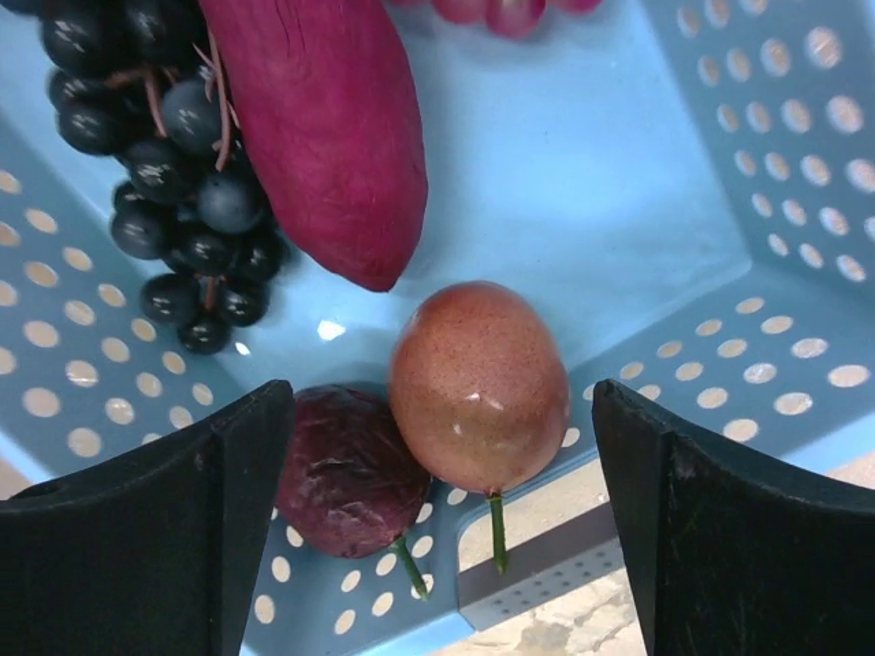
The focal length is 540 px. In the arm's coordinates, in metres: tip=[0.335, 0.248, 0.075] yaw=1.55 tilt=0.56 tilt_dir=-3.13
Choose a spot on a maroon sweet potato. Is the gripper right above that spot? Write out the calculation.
Maroon sweet potato: pixel (323, 92)
Where the gripper would land: (442, 391)
Offset right in the picture ≈ -0.028 m
Offset up in the picture ≈ 0.077 m
Picture right, in the arm's axes = (cos(yaw), sin(yaw)) = (cos(1.55), sin(1.55)) = (0.021, 1.000)
Picture up, in the arm's axes = (-sin(yaw), cos(yaw)) = (-1.000, 0.021)
Move = offset right × picture right + offset up × picture up = -0.028 × (0.021, 1.000) + 0.077 × (-1.000, 0.021) = (-0.078, -0.026) m
New position = tip + move = (0.335, 0.248) + (-0.078, -0.026) = (0.257, 0.222) m
Distance to move = √((-0.078)² + (-0.026)²) = 0.082 m
Lined up (within 0.02 m)? 0.082 ≥ 0.02, so no
